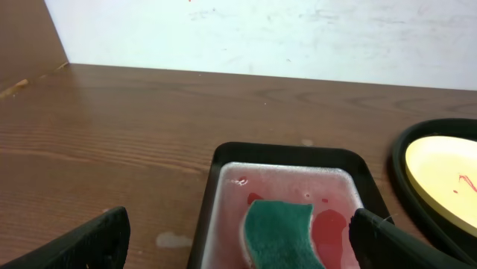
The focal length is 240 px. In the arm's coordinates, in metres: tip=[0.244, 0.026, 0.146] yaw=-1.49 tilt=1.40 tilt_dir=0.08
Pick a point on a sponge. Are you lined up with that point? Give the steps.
Sponge: at (282, 233)
Where the gripper would land if lowered vertically: below the picture
Offset right in the picture ≈ 0.045 m
Offset up in the picture ≈ 0.075 m
Picture right, in the arm's axes = (cos(yaw), sin(yaw)) = (cos(-1.49), sin(-1.49)) = (0.081, -0.997)
Picture up, in the arm's axes = (-sin(yaw), cos(yaw)) = (0.997, 0.081)
Move = offset right × picture right + offset up × picture up = 0.045 × (0.081, -0.997) + 0.075 × (0.997, 0.081) = (0.078, -0.039) m
Target = tip + move = (0.244, 0.026) + (0.078, -0.039) = (0.322, -0.013) m
Distance to move = √(0.078² + (-0.039)²) = 0.087 m
Lined up (within 0.02 m)? 0.087 ≥ 0.02, so no
